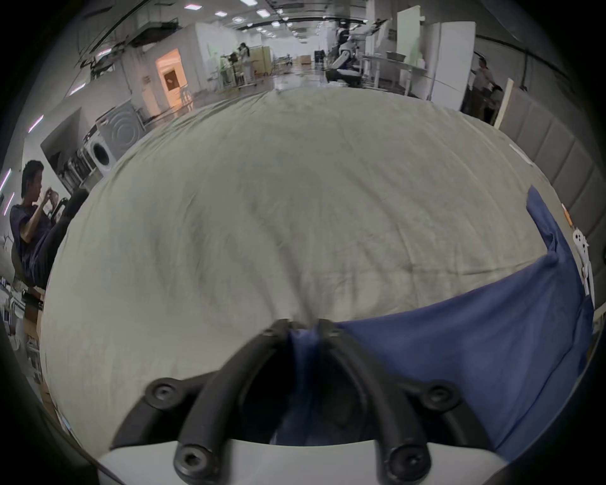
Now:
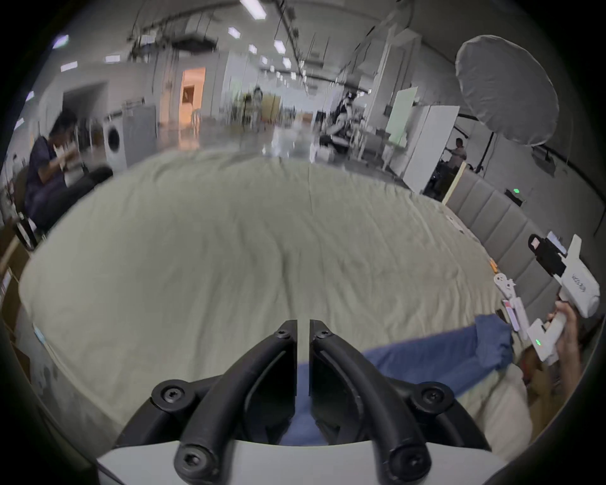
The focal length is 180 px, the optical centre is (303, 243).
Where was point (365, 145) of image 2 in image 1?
[379, 72]
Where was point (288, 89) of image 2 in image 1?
[276, 40]
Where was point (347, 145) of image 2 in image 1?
[358, 76]
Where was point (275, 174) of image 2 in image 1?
[263, 109]
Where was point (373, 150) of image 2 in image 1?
[388, 78]
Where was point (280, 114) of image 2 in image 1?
[274, 64]
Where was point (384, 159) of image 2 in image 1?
[403, 86]
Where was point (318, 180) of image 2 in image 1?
[335, 102]
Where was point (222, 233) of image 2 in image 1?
[153, 255]
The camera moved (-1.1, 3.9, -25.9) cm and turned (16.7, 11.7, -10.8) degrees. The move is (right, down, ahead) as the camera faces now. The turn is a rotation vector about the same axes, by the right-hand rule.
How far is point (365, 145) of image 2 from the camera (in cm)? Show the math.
In image 1: (379, 72)
Lens distortion: too large to triangulate
Depth ≈ 396.2 cm
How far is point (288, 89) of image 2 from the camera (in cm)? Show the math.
In image 1: (276, 40)
Lens distortion: too large to triangulate
Depth ≈ 494.7 cm
